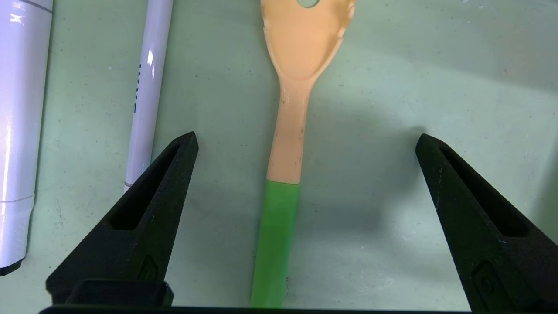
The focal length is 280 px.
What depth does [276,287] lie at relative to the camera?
4.86 inches

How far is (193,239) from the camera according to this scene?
125mm

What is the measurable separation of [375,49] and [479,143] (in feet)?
0.193

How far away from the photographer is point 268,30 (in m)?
0.110

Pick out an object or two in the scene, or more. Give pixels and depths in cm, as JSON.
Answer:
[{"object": "spatula", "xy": [290, 148], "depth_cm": 11.6}]

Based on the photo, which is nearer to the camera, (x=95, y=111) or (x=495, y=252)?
(x=495, y=252)

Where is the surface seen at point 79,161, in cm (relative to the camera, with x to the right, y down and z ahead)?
(-8.7, 0.0, 12.1)

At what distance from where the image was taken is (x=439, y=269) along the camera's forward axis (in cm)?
12.7

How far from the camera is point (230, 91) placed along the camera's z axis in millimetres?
116

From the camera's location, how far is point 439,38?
0.111 metres

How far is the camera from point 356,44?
112 millimetres

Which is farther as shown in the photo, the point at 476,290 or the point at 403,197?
the point at 403,197

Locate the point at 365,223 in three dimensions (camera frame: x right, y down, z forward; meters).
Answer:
(0.036, 0.027, 0.124)

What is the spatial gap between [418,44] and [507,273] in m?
0.085

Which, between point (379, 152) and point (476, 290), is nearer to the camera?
point (476, 290)

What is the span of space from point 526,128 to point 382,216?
69mm

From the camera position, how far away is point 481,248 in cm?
8.0

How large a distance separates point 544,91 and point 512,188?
0.134 feet
